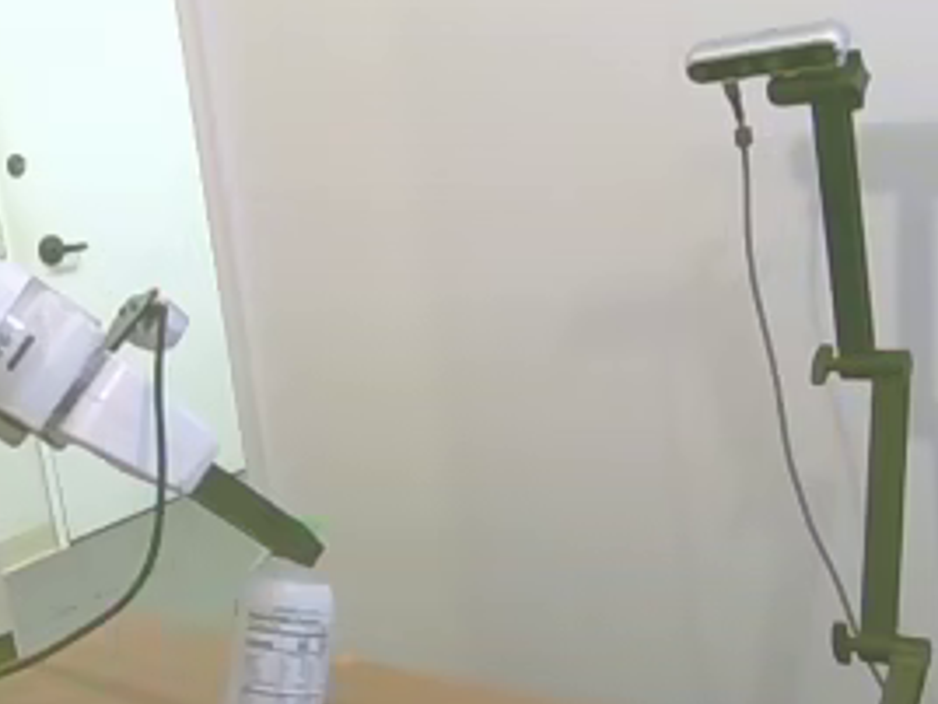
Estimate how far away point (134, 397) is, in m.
0.698
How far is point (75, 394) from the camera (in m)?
0.708
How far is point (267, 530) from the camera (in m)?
0.796
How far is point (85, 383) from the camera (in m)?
0.706
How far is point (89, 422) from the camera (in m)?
0.697
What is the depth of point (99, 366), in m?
0.705
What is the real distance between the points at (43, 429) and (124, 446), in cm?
4.2
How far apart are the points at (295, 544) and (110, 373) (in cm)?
16.8
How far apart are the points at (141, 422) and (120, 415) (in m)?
0.011
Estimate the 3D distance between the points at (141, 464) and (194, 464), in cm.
2.7
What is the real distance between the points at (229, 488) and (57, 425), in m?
0.118
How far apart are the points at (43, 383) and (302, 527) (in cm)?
18.6
